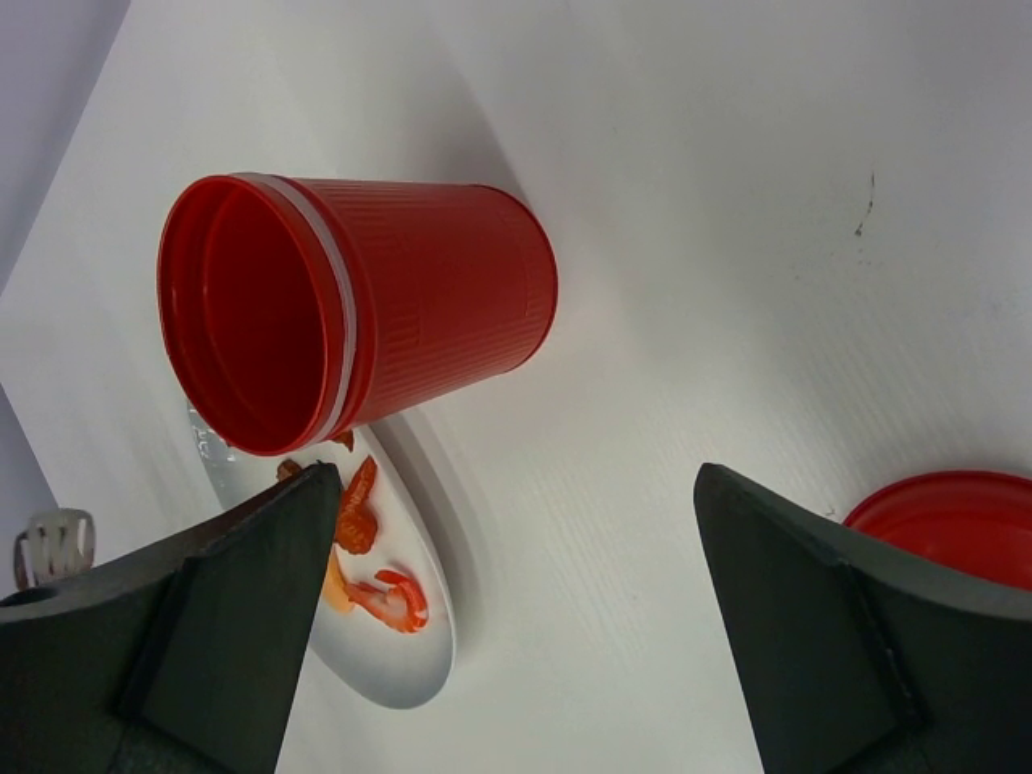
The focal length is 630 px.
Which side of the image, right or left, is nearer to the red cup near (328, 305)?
left
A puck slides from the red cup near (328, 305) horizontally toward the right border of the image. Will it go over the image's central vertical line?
yes
